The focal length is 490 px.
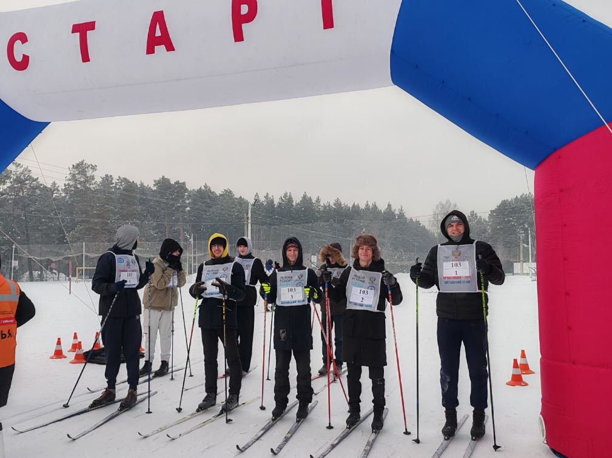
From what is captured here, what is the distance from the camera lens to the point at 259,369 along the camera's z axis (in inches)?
266

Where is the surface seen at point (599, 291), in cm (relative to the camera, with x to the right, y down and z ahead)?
(194, 42, 337)

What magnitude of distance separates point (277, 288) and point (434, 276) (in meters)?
1.45

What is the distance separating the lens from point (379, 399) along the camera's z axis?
4170mm

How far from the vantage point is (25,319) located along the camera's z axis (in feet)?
11.0

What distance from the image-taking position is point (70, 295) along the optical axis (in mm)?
19857

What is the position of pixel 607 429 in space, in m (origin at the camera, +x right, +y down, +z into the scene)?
(1.96, 1.31, 3.29)

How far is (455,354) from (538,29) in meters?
2.45

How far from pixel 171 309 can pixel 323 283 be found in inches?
107

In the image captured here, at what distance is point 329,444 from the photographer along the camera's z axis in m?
3.79

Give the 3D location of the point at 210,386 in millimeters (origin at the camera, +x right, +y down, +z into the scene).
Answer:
(-939, 1552, 4781)

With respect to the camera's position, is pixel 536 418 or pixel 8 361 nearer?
pixel 8 361

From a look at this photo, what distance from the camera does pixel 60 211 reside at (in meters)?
41.7

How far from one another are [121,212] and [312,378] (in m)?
38.2

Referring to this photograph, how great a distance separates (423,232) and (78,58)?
111ft

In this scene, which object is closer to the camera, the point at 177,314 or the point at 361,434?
the point at 361,434

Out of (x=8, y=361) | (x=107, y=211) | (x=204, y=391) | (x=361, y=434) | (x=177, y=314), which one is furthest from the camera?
(x=107, y=211)

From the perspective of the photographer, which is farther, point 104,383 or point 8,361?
point 104,383

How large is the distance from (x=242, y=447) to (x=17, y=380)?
3640 mm

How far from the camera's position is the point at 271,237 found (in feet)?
101

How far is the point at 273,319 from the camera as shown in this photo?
15.6 ft

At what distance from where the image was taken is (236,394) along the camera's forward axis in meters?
4.74

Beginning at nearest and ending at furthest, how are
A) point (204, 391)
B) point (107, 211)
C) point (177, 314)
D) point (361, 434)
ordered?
point (361, 434) → point (204, 391) → point (177, 314) → point (107, 211)
